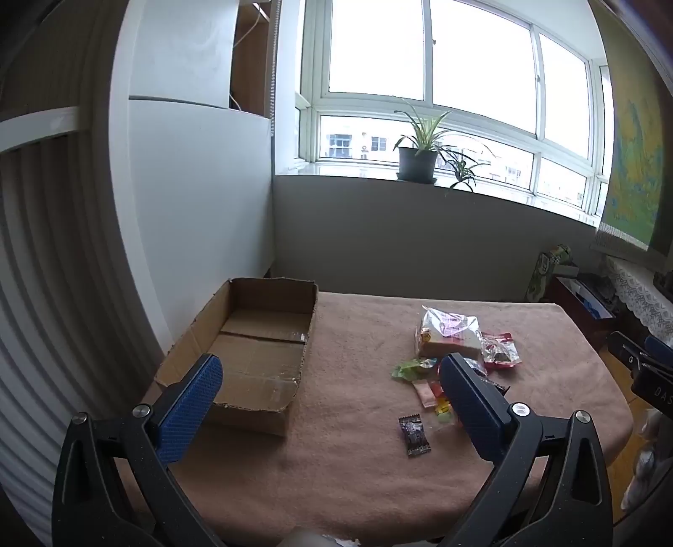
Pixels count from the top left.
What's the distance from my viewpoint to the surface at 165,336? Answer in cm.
34.4 cm

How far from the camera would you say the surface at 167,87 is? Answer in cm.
25.3 cm

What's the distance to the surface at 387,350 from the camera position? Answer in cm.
39.1 cm

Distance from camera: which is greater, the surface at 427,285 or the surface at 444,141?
the surface at 444,141

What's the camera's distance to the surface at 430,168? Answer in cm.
79.2 cm

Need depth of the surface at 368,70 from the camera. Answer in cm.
120.0 cm

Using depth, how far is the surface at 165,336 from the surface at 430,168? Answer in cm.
89.2 cm

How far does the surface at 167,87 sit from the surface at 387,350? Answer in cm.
54.7 cm

